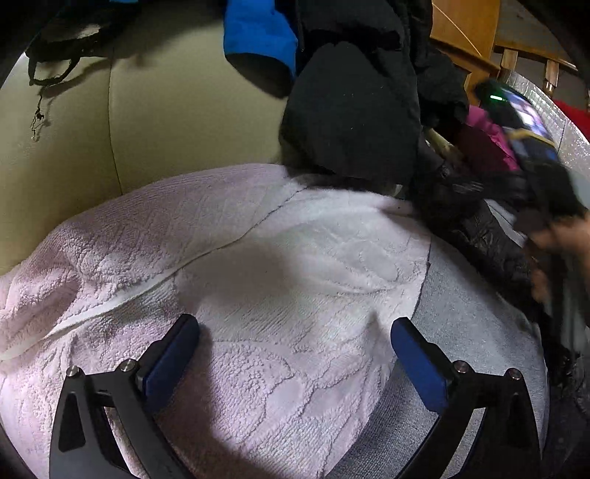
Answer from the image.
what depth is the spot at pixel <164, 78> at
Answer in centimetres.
around 21.0 centimetres
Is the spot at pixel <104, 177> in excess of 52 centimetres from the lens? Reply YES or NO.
NO
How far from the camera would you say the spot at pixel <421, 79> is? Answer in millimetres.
around 248 millimetres
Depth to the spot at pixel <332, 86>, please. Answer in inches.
around 10.6 inches
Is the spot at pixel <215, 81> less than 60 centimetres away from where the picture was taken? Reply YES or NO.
YES
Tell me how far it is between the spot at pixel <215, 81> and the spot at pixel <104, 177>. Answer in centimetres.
around 22.0 centimetres
